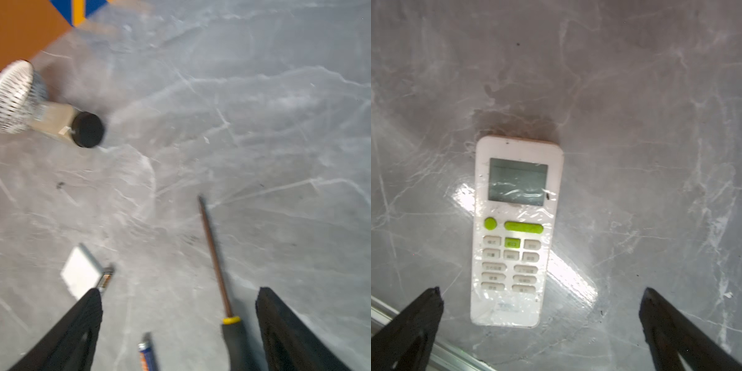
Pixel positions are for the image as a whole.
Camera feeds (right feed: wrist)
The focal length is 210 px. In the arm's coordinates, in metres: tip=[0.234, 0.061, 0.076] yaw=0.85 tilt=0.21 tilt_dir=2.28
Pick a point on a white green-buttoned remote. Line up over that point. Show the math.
White green-buttoned remote: pixel (515, 231)
Going straight down, the gripper lands at: (536, 238)
Gap right in the picture: about -0.015 m
Gap up in the picture: about 0.005 m
Picture right, in the arm's axes = (cos(yaw), sin(yaw)) = (cos(0.85), sin(0.85)) = (0.660, 0.751)
Picture up, in the arm's axes = (-sin(yaw), cos(yaw)) = (-0.751, 0.660)
Move = gap right * picture right + gap up * picture up = -0.015 * (0.660, 0.751) + 0.005 * (-0.751, 0.660) = (-0.014, -0.008) m
Target = tip + move = (0.234, 0.061) + (-0.014, -0.008) = (0.220, 0.053) m
Length of the move = sqrt((-0.014)^2 + (-0.008)^2) = 0.016 m
Lined up already (within 0.02 m)? 0.016 < 0.02, so yes
